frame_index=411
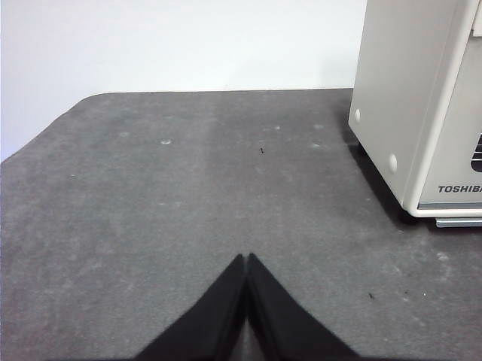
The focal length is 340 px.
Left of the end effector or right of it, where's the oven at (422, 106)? right
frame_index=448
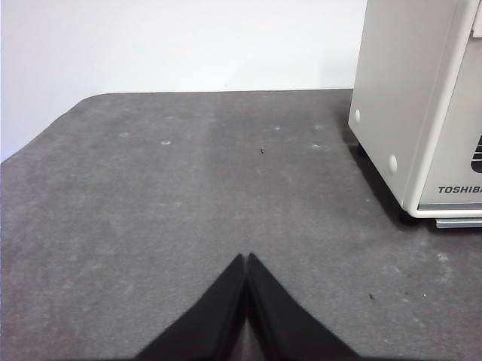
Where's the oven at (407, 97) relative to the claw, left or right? right
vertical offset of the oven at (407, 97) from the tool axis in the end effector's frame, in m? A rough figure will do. up 0.03 m
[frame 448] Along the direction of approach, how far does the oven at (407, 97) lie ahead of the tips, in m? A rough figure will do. 0.20 m
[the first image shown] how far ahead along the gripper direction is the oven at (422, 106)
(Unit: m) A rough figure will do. 0.17 m
